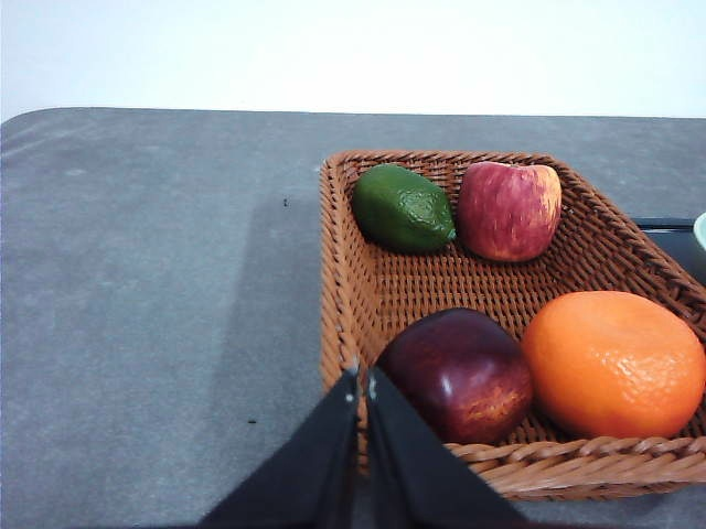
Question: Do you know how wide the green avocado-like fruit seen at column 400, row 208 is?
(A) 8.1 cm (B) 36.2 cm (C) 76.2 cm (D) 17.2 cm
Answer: (A) 8.1 cm

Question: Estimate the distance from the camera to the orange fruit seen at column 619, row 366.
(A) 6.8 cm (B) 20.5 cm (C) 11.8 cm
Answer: (B) 20.5 cm

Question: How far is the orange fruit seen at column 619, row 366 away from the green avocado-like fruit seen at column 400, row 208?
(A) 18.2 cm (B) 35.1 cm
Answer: (A) 18.2 cm

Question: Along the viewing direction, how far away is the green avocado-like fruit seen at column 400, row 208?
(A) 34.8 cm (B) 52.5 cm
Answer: (A) 34.8 cm

